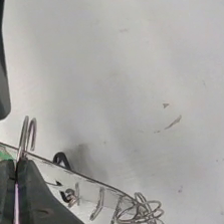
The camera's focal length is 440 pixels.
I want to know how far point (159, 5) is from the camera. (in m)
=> 0.408
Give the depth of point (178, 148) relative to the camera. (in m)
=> 0.379
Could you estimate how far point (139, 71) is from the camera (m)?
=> 0.395
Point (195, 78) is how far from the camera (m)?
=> 0.391
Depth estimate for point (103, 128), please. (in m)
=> 0.387
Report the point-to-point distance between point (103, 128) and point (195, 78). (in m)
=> 0.088
